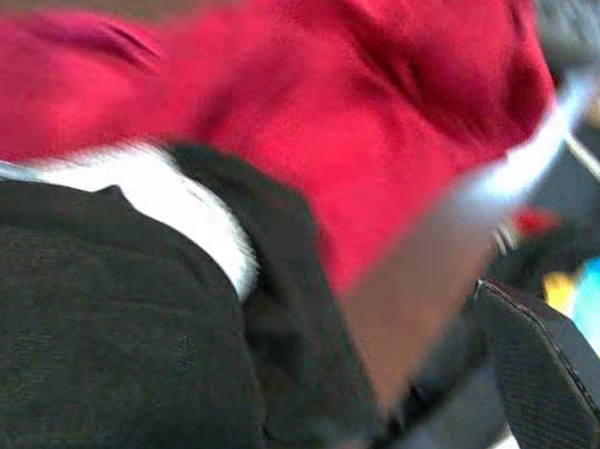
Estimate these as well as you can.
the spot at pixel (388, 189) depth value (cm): 23.4
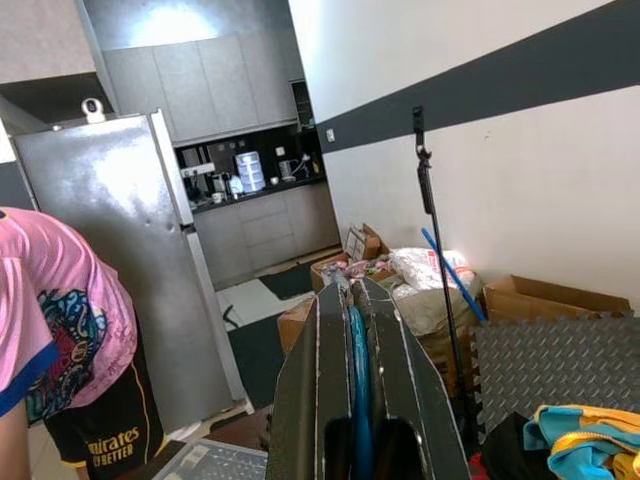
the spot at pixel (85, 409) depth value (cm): 85.1
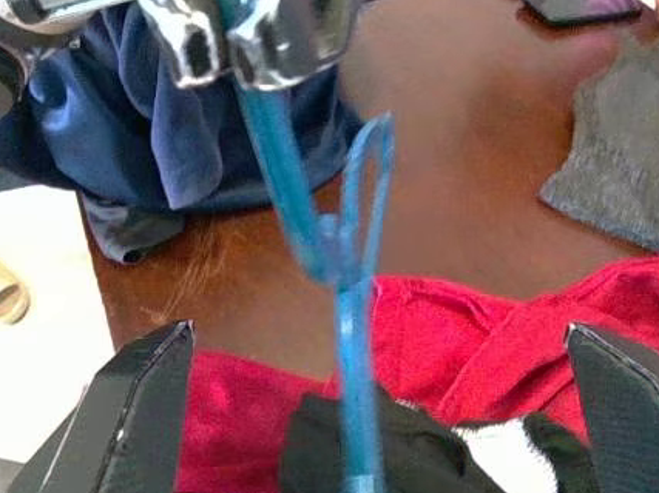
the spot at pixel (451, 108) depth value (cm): 57.4
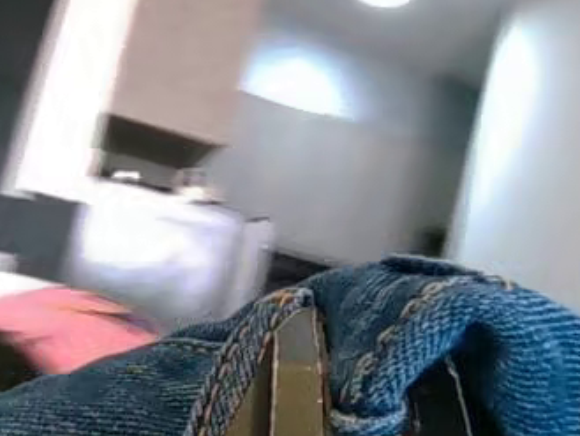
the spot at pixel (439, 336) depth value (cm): 8.2
